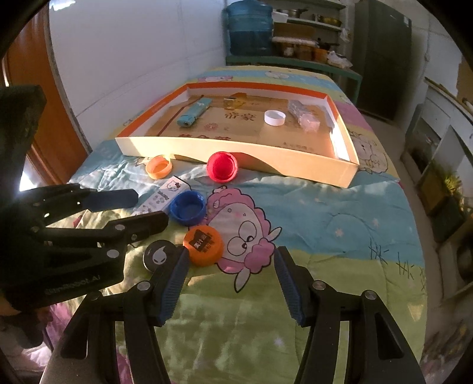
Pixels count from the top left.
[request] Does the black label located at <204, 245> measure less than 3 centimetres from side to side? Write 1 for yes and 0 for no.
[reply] 1
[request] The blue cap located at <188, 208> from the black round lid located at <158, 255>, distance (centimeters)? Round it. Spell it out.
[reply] Five centimetres.
